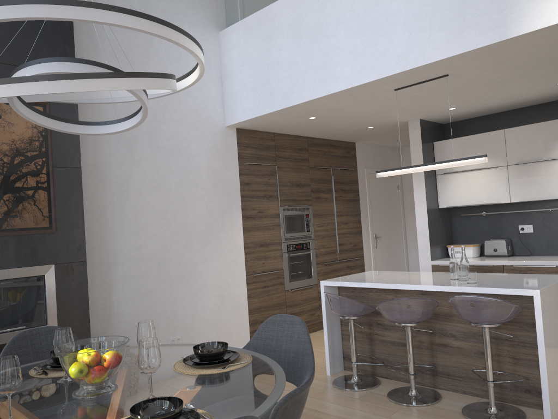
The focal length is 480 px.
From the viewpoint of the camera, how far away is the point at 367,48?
3973mm

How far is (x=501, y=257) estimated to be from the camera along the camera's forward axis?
5.38 meters

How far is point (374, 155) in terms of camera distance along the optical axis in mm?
7318

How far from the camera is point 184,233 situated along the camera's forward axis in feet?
15.8

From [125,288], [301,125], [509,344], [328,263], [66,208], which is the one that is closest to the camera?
[509,344]

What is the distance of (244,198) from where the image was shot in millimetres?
5419

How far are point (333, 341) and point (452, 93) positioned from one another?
2555 mm

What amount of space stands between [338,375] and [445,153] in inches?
115

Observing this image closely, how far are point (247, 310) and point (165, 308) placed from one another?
104cm

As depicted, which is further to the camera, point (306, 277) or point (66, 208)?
point (306, 277)

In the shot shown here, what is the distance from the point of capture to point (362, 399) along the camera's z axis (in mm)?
3712

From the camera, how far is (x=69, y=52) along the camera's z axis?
3.81 m

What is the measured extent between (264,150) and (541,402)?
3.69 metres

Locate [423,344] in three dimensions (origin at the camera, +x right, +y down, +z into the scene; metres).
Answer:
(1.17, 1.09, 3.90)

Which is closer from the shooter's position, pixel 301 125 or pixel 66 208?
pixel 66 208

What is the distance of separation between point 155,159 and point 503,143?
12.0 feet

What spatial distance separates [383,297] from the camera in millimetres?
4149

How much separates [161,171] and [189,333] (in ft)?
5.33

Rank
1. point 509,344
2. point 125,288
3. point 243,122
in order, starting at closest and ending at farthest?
point 509,344, point 125,288, point 243,122

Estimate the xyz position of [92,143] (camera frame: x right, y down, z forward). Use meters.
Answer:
(-1.63, -0.58, 4.22)

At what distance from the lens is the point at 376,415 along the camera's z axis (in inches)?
133

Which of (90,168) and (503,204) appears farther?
(503,204)

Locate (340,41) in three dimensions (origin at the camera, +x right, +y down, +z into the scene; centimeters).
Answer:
(53, -145, 416)
